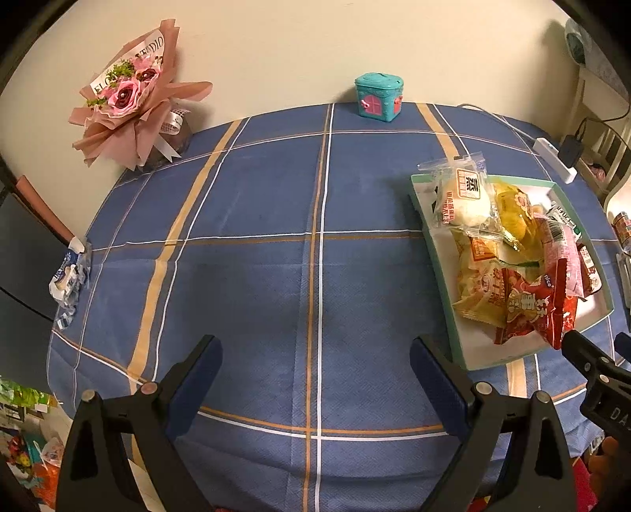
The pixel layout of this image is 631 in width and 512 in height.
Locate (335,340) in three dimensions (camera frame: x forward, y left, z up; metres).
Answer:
(0.216, -0.020, -0.067)

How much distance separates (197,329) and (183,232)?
16.0cm

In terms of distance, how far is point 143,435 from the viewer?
0.043 meters

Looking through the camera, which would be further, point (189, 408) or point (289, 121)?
point (289, 121)

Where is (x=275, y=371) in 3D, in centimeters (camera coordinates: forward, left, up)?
(21.0, 3.7, -9.6)

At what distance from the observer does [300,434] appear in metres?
0.176

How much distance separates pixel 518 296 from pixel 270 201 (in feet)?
1.025

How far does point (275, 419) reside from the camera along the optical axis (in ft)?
0.611

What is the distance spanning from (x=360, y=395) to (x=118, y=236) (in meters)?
0.506

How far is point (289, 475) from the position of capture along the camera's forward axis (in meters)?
0.156

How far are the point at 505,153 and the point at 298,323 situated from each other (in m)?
0.465

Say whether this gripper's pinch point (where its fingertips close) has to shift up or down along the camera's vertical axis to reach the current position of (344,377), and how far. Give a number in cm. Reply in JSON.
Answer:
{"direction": "down", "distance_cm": 6.2}

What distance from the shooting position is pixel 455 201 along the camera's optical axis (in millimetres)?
194

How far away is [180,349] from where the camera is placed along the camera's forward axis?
0.774 feet

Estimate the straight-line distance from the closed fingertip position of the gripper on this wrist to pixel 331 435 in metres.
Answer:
0.118

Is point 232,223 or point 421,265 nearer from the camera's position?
point 421,265

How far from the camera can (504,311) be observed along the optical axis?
162 millimetres

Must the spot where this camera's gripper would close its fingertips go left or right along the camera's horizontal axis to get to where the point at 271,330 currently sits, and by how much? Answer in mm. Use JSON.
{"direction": "left", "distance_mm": 42}

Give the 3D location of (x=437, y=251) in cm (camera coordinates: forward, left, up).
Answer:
(21.2, -11.9, 1.7)

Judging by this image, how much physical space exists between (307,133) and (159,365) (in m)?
0.434

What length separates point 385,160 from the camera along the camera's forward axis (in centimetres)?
32.3

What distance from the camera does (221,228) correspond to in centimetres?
31.2

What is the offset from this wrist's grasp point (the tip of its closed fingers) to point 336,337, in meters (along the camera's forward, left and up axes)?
(0.087, -0.021, -0.029)

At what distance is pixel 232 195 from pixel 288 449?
337 millimetres

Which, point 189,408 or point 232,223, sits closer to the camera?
point 189,408

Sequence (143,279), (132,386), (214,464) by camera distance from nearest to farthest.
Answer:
(214,464) → (132,386) → (143,279)

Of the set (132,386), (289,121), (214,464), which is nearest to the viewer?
(214,464)
